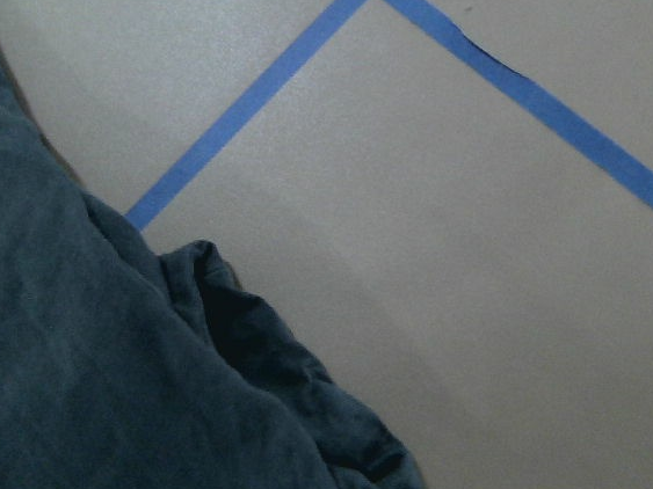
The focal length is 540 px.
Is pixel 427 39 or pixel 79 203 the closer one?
pixel 79 203

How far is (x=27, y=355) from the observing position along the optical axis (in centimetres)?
17.6

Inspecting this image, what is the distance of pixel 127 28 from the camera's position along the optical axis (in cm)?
22.8

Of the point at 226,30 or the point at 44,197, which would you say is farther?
the point at 226,30

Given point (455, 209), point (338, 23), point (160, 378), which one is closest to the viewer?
point (160, 378)

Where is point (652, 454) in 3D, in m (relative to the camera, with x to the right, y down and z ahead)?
(0.100, 0.064, 0.164)

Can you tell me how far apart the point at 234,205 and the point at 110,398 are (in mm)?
80

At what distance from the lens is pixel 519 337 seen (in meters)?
0.177

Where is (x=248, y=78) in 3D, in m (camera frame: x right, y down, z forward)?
(-0.031, -0.066, 0.213)

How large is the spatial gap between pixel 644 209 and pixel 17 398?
8.48 inches

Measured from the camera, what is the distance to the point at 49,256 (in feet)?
0.584

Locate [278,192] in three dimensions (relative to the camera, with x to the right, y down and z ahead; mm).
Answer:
(-18, -19, 201)

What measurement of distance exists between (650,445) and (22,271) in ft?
0.687

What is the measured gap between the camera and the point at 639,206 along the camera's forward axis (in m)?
0.179

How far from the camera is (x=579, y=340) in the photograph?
174 mm

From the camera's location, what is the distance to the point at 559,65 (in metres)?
0.193

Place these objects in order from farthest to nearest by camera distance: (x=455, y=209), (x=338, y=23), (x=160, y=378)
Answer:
(x=338, y=23)
(x=455, y=209)
(x=160, y=378)

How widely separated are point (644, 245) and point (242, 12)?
173mm

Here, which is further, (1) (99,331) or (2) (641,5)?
(2) (641,5)

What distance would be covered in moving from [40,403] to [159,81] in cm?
13.0

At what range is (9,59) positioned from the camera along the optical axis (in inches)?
9.25

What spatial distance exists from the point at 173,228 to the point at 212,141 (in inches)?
1.47

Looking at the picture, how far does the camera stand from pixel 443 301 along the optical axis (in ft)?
0.601
